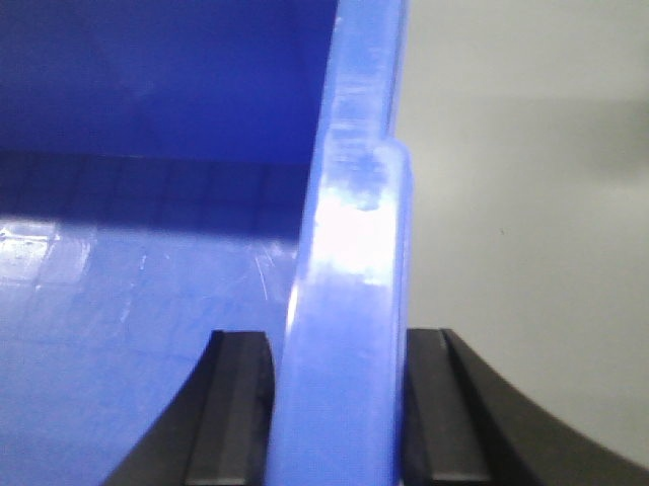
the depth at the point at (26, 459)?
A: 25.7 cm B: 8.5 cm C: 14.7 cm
A: 25.7 cm
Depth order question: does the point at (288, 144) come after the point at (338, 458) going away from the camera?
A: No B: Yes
B: Yes
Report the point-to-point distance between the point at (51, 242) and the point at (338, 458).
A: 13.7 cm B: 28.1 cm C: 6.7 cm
B: 28.1 cm
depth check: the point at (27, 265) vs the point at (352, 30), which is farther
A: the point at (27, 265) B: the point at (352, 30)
A: the point at (27, 265)
